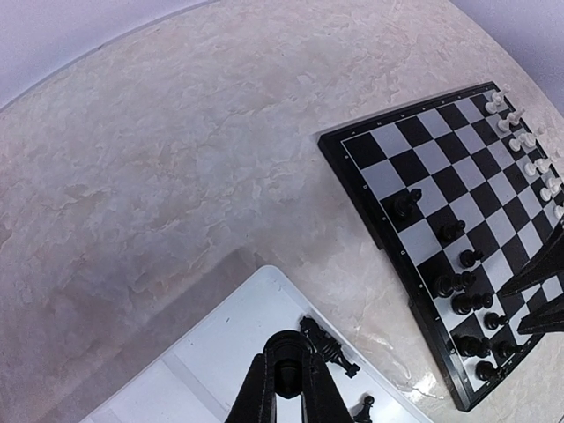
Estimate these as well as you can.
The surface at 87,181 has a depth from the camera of 260 mm.
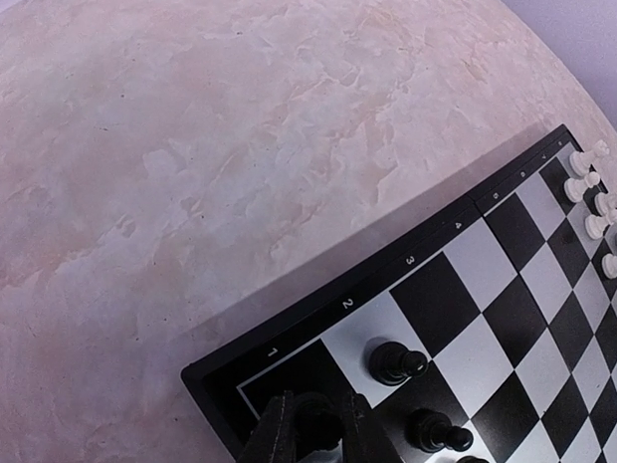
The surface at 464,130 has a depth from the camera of 191 mm.
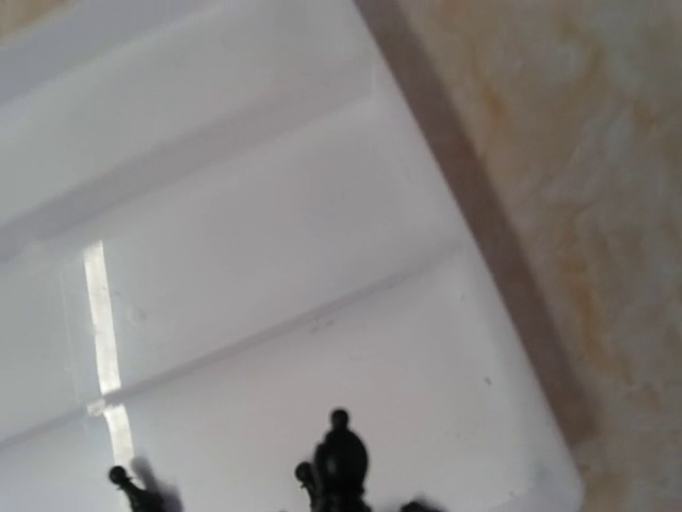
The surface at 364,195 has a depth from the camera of 228 mm.
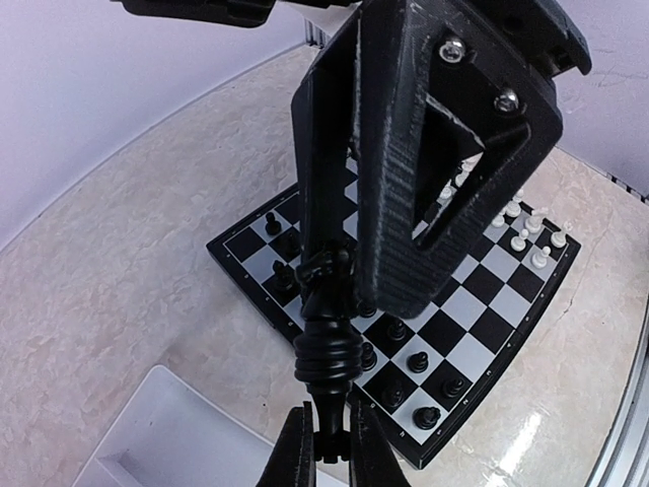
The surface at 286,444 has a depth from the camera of 72 mm.
